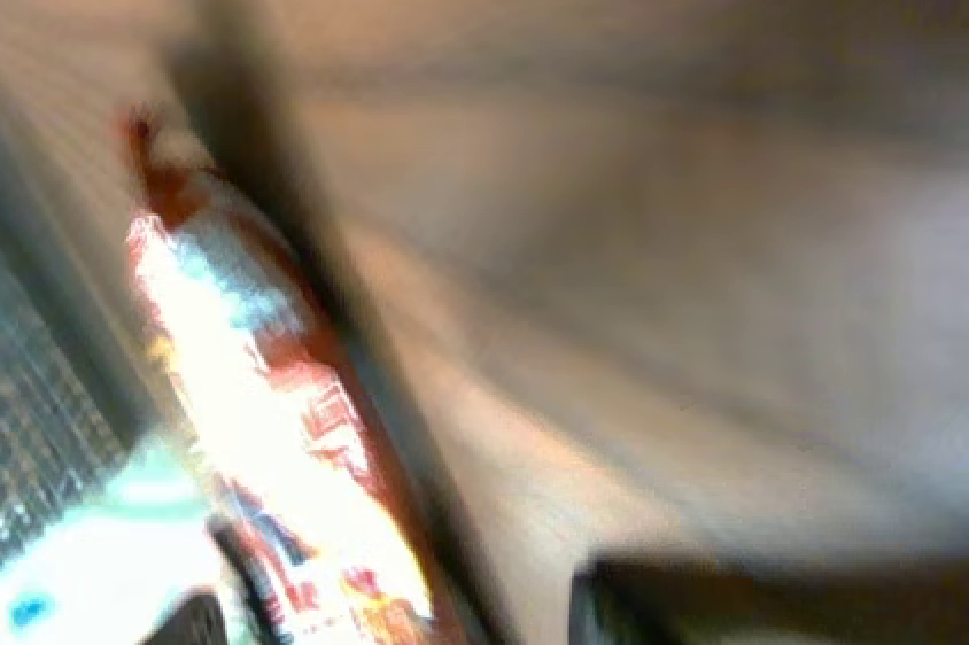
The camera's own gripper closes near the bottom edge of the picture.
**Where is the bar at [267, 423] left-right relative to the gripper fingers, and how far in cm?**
1.7 centimetres left

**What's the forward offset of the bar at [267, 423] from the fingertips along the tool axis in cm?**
3.1 centimetres

